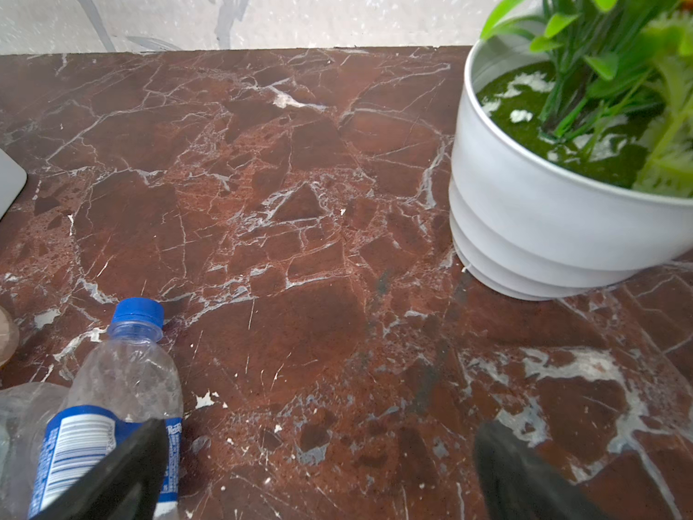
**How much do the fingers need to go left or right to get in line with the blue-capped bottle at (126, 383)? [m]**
To line the gripper up with the blue-capped bottle at (126, 383), it needs to move 0.105 m to the left.

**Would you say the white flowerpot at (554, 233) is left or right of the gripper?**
To center on the white flowerpot at (554, 233), the arm must translate right.

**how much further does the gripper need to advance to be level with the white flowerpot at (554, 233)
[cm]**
Projected onto the approach axis, the distance from the fingertips to the white flowerpot at (554, 233) comes to 5.9 cm.

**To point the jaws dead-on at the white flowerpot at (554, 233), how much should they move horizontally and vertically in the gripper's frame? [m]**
In the gripper frame, pointing the fingers straight at the white flowerpot at (554, 233) calls for a shift of 0.102 m to the right and 0.036 m up.

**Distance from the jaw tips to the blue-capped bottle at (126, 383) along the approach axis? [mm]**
Counting only the direction the gripper points, the blue-capped bottle at (126, 383) is ahead of the jaw tips by 66 mm.

